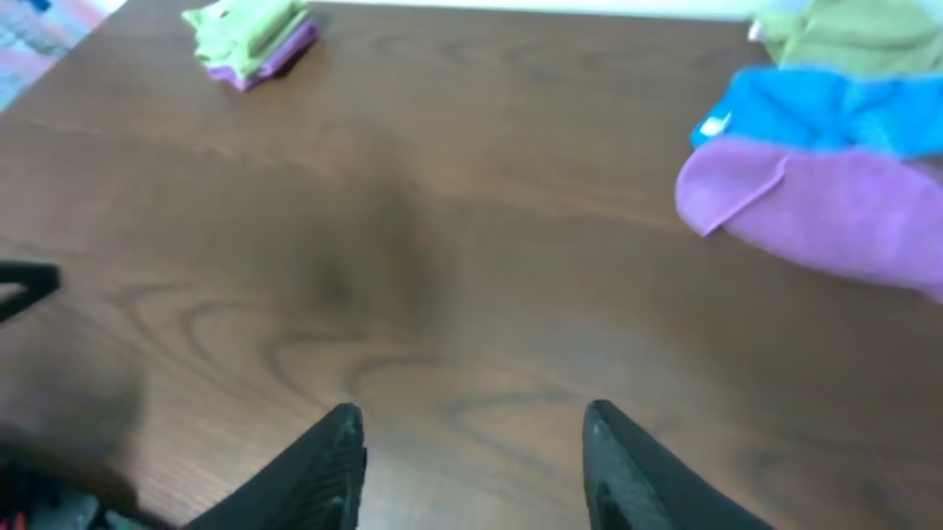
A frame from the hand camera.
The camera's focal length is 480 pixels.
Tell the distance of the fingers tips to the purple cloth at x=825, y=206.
17.4 in
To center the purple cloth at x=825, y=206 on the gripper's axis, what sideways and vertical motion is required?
12.0 in to the right / 2.1 in down
